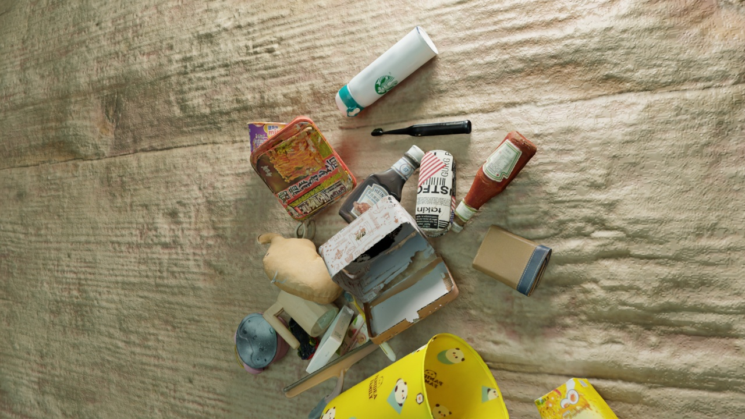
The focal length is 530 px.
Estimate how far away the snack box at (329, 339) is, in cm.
102.5
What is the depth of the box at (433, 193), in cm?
98.2
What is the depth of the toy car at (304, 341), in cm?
113.0
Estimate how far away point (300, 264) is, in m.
1.032
